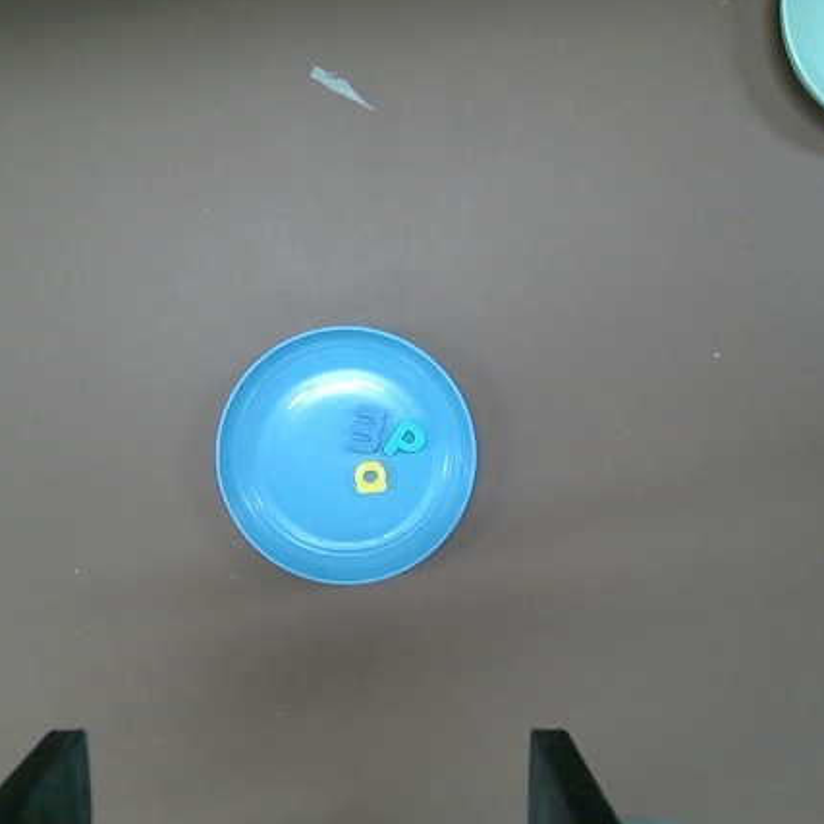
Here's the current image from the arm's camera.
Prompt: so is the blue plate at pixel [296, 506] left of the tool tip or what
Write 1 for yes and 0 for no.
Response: 1

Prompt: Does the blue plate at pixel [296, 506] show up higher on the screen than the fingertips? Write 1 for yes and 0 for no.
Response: 1

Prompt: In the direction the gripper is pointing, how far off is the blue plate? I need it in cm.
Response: 42.6

